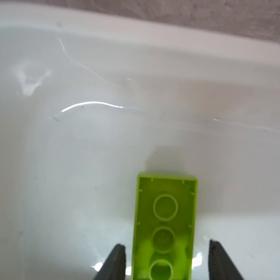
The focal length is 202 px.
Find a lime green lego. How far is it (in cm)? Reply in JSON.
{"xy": [164, 209], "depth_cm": 10.4}
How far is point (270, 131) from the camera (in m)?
0.11
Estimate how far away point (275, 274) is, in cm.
12.4
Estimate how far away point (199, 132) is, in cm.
11.7
